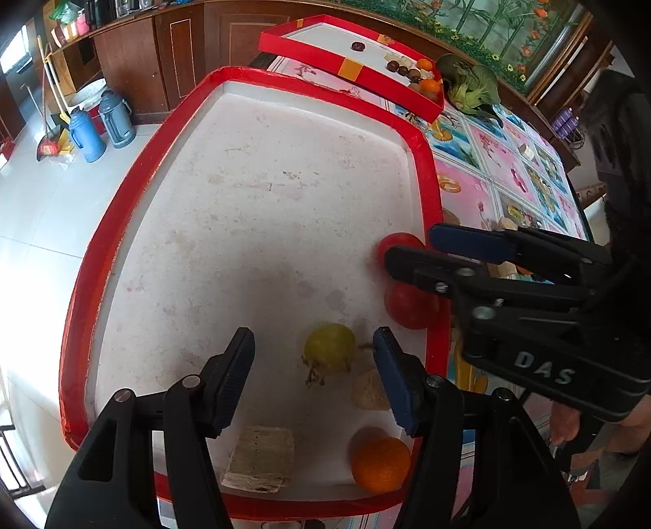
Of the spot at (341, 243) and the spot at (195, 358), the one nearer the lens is the spot at (195, 358).
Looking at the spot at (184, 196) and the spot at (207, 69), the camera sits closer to the spot at (184, 196).
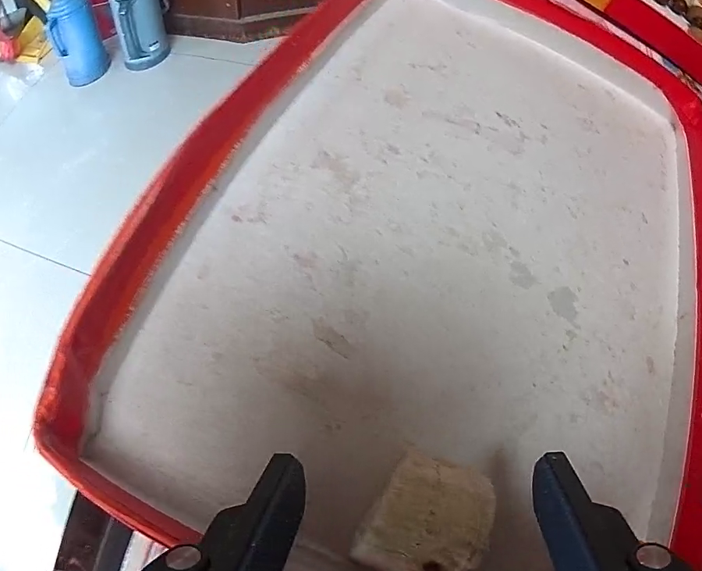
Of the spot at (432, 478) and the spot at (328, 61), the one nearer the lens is the spot at (432, 478).
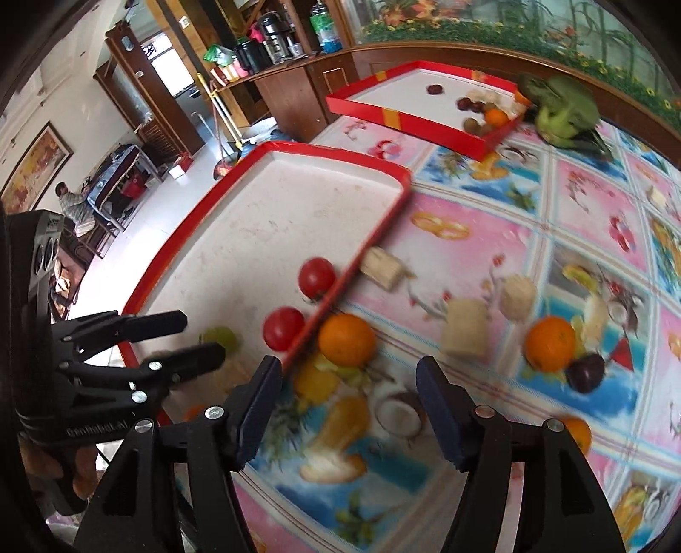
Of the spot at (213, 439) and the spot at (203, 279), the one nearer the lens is the spot at (213, 439).
